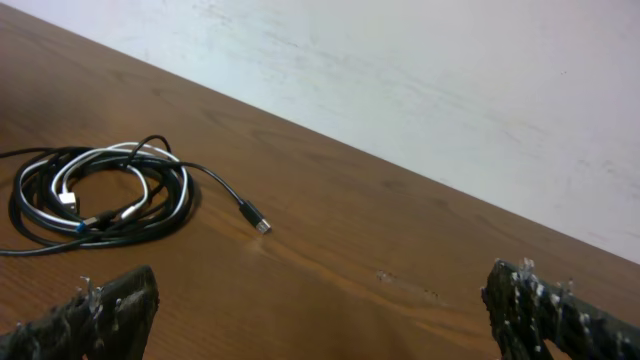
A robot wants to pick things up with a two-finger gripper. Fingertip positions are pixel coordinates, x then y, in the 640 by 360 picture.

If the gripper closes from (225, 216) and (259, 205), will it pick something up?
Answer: Yes

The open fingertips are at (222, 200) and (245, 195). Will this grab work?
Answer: Yes

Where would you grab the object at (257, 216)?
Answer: [[216, 212], [257, 198]]

